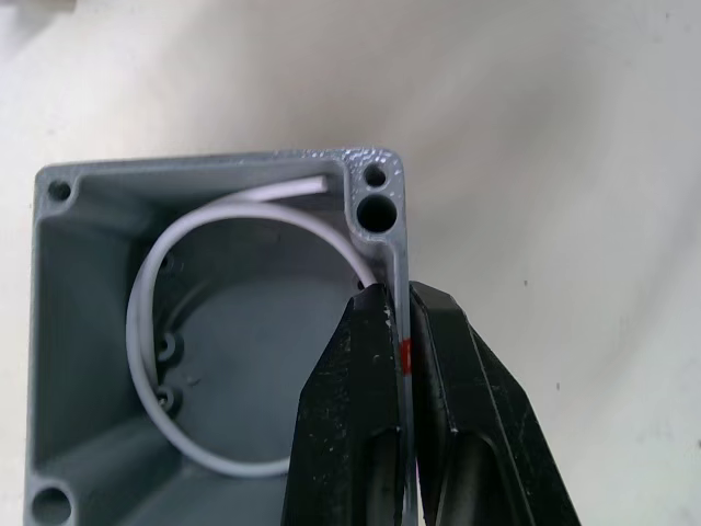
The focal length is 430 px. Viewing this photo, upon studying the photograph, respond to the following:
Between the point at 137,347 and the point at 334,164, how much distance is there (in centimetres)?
6.6

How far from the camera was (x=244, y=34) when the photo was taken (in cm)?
12.8

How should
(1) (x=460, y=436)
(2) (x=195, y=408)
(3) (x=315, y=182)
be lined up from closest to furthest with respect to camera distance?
(1) (x=460, y=436), (3) (x=315, y=182), (2) (x=195, y=408)

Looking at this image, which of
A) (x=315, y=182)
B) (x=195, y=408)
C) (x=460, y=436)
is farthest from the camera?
(x=195, y=408)

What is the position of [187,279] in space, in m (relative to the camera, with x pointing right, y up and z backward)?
(-0.042, -0.005, -0.111)

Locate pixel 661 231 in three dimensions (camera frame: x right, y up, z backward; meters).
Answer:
(0.084, 0.008, -0.115)

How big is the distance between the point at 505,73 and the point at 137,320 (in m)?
0.12

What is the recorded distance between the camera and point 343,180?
0.09 metres

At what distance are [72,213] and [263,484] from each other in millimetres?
75

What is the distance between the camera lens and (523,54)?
0.401ft

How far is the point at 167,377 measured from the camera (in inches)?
4.36

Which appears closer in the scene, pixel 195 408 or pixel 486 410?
pixel 486 410

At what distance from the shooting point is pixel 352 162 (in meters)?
0.08

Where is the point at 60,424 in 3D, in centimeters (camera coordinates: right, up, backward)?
(-5.9, -3.3, -8.5)

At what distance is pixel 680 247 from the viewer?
0.12 meters

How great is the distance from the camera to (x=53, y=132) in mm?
127

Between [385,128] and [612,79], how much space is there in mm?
66

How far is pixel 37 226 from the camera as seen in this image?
8.2 cm

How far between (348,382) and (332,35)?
0.11 meters

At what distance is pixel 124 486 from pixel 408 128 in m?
0.11

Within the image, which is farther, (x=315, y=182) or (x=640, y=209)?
(x=640, y=209)

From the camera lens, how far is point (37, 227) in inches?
3.24
